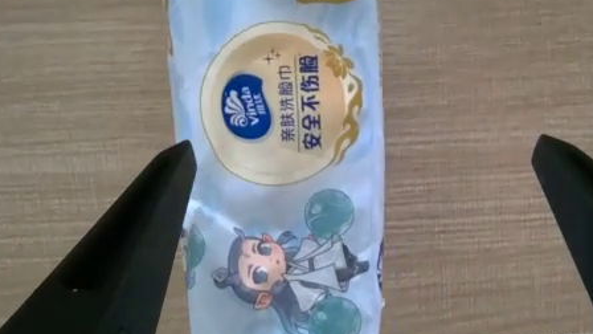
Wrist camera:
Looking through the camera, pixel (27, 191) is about 11.1 inches away.
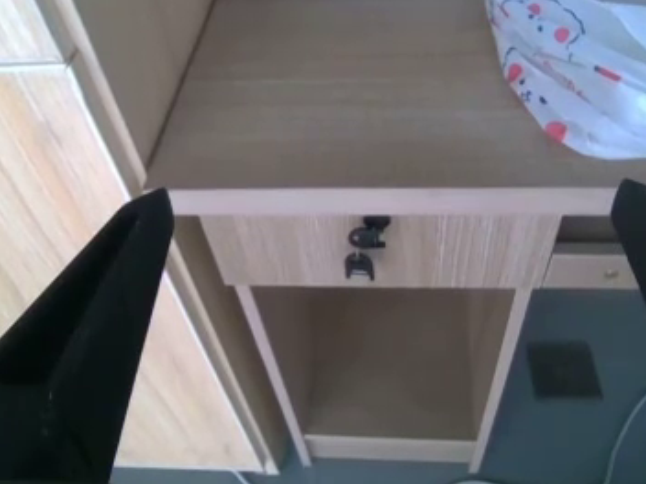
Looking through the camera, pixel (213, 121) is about 19.5 inches away.
